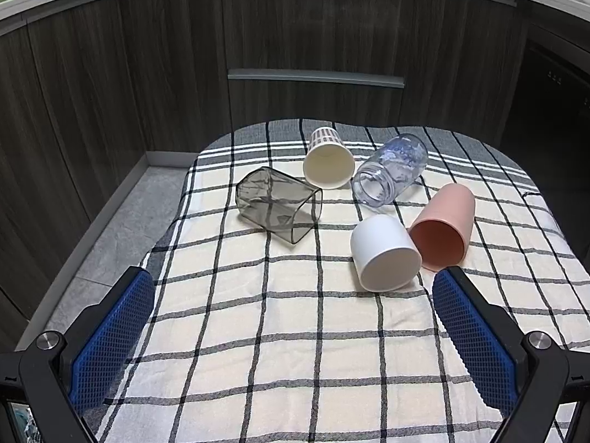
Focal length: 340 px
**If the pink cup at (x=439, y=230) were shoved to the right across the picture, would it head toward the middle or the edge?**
the edge

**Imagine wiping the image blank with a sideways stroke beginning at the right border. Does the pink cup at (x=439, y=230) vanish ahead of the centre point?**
yes

